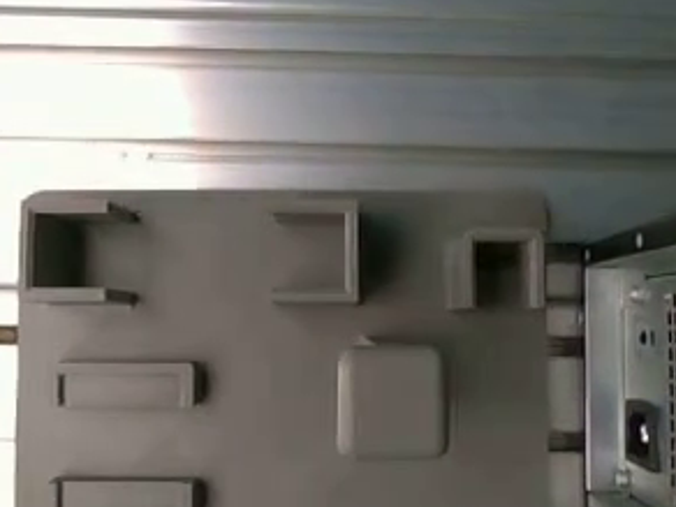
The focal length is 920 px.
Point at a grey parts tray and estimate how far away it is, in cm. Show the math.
Location: (255, 366)
Opposite edges: (17, 443), (547, 443)
Size in the image = 547 - 17 = 530 px
Actual size ≈ 21.8 cm
Depth = focal length * actual size / size in the image = 920 * 21.8 / 530 = 37.8 cm
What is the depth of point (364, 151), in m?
0.390
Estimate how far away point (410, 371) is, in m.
0.239
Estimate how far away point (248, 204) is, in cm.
38.0
